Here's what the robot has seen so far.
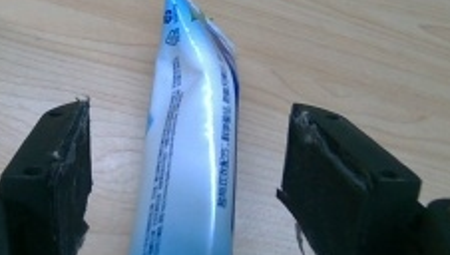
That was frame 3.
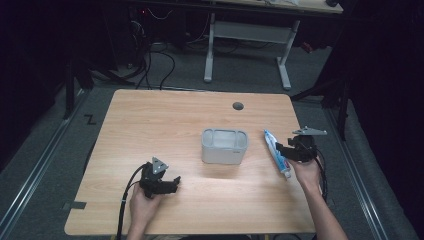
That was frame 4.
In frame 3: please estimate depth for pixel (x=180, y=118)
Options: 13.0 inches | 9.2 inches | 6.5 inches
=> 6.5 inches
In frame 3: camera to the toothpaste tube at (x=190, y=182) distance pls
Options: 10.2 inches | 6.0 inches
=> 6.0 inches
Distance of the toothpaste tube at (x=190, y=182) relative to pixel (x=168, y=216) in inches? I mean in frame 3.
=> 0.6 inches
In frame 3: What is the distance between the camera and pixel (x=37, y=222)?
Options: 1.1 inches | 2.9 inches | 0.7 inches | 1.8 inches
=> 2.9 inches
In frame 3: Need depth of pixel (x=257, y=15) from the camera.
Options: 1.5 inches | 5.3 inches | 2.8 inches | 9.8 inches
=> 9.8 inches
